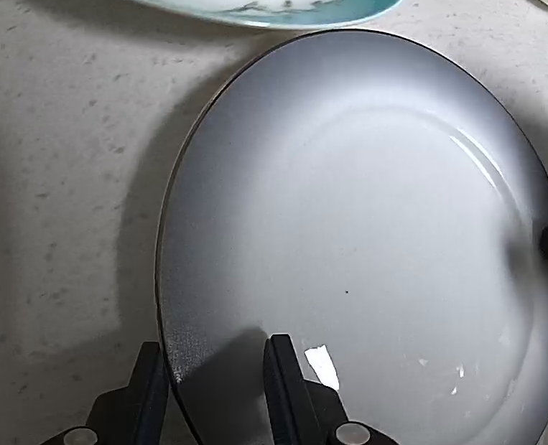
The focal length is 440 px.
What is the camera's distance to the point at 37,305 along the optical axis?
0.13m

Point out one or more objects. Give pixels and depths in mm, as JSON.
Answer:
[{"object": "grey plate", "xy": [366, 239], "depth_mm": 152}]

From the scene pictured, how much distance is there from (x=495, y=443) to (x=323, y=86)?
0.512 ft

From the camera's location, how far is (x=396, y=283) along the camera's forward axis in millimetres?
151

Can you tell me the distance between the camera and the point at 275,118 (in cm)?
15.1

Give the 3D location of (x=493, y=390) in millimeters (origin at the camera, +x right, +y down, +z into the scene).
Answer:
(92, 66, 160)

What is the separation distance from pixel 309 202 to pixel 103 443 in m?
0.10

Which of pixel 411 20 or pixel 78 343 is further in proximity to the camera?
pixel 411 20

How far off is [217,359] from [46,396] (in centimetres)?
5.7

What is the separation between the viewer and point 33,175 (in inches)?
5.32

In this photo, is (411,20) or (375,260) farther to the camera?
(411,20)

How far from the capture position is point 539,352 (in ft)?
0.57

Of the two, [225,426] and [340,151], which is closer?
[225,426]

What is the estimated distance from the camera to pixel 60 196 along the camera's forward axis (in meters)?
0.14

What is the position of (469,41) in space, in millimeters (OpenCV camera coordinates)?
(124, -113, 247)

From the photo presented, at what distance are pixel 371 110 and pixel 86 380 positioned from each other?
0.471ft

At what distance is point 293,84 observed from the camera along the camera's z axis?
0.16 meters

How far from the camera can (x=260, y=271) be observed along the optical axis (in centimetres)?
13.4
